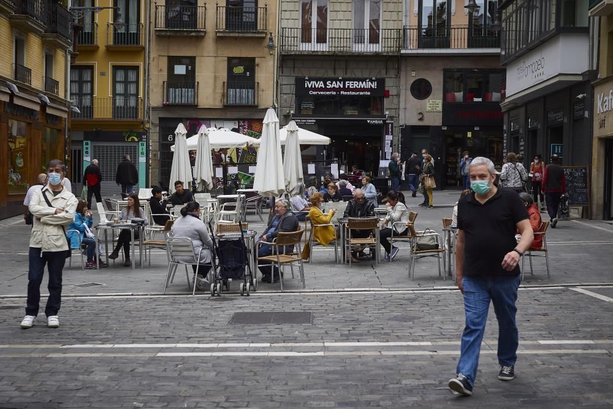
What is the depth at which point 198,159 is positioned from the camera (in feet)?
78.1

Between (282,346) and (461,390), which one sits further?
(282,346)

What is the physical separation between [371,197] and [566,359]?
12.8 meters

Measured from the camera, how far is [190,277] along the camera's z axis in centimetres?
1338

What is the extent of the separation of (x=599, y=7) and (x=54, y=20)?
18396 millimetres

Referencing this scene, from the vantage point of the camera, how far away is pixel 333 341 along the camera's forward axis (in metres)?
8.21

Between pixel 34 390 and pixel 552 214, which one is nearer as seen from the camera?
pixel 34 390

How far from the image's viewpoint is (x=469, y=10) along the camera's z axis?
3691 cm

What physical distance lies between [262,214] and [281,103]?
13.7m

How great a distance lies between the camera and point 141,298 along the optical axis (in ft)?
37.2

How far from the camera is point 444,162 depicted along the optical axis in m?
37.7

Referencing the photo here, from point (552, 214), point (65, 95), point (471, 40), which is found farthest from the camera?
point (471, 40)

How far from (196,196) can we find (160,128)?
689 inches

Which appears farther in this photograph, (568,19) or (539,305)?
(568,19)

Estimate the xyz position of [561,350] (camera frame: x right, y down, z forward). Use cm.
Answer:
(243, 139, 768)

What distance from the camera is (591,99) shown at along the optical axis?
2206 cm

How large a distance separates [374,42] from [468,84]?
15.9 feet

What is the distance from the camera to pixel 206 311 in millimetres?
10289

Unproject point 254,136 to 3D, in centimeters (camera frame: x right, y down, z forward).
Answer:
(-236, -310, 3672)

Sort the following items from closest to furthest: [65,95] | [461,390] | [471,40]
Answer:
[461,390] → [65,95] → [471,40]

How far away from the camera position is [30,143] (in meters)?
26.8

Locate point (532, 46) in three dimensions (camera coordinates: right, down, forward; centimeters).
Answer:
(687, -481, 2453)

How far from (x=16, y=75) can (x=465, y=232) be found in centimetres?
2245
